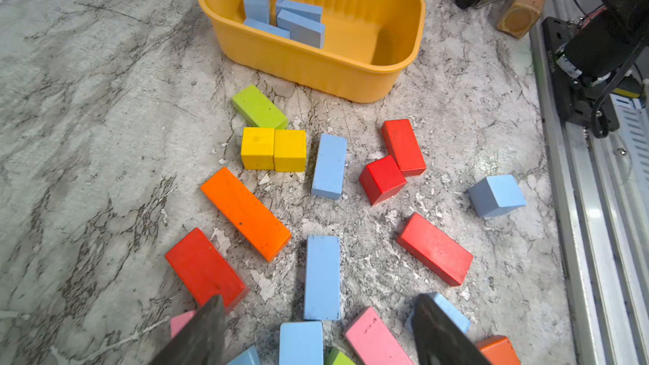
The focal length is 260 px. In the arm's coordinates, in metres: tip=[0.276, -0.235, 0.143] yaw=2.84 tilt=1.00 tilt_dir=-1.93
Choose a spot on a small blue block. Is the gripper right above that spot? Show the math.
Small blue block: pixel (299, 350)
Where the gripper would land: (299, 313)
Offset right in the picture ≈ 0.000 m
Offset up in the picture ≈ -0.020 m
Picture right, in the arm's axes = (cos(yaw), sin(yaw)) = (cos(2.84), sin(2.84)) = (-0.955, 0.297)
Picture up, in the arm's axes = (-sin(yaw), cos(yaw)) = (-0.297, -0.955)
Move = offset right × picture right + offset up × picture up = 0.000 × (-0.955, 0.297) + (-0.020) × (-0.297, -0.955) = (0.006, 0.019) m
Goal = tip + move = (0.276, -0.235) + (0.006, 0.019) = (0.282, -0.216) m
Length of the move = √(0.006² + 0.019²) = 0.01992 m
Lined up (within 0.02 m)? 0.01992 < 0.02, so yes
